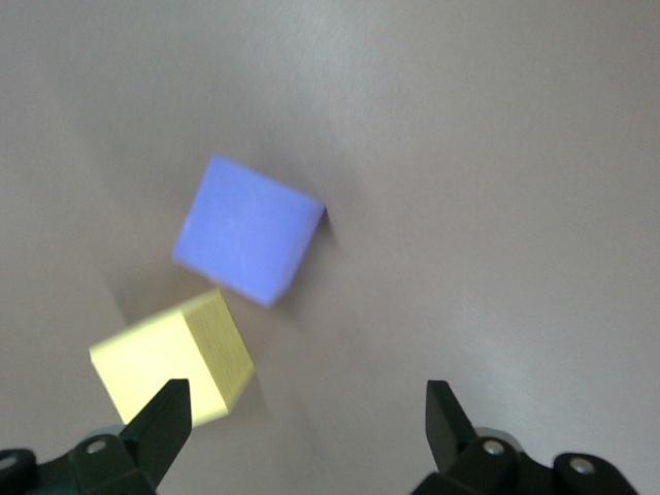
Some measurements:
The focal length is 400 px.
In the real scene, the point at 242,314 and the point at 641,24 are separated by 0.312 metres, point to point.
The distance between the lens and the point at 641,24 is 0.241 metres.
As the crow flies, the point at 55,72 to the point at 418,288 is 0.287 metres.
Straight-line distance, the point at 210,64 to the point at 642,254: 0.308 metres.
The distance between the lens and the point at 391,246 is 0.268 metres.
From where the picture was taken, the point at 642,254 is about 0.257 metres away.
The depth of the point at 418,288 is 0.270 metres.
